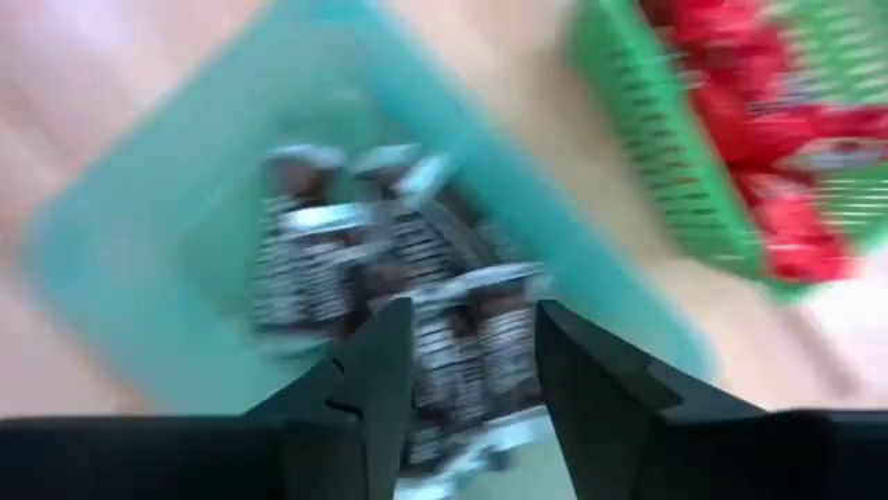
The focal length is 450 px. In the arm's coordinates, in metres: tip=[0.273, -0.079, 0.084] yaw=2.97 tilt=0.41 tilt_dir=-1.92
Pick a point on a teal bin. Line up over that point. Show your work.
Teal bin: at (143, 240)
Going straight down, the gripper lands at: (456, 303)
Offset right in the image ≈ -0.131 m
Offset up in the image ≈ 0.024 m
Image right, in the arm's axes = (cos(yaw), sin(yaw)) = (cos(2.97), sin(2.97)) = (-0.985, 0.171)
Image up, in the arm's axes = (-sin(yaw), cos(yaw)) = (-0.171, -0.985)
Move = offset right × image right + offset up × image up = -0.131 × (-0.985, 0.171) + 0.024 × (-0.171, -0.985) = (0.125, -0.046) m
New position = tip + move = (0.273, -0.079) + (0.125, -0.046) = (0.398, -0.125) m
Distance to move = √(0.125² + (-0.046)²) = 0.133 m
Lined up to begin with (within 0.02 m)? 0.133 ≥ 0.02, so no
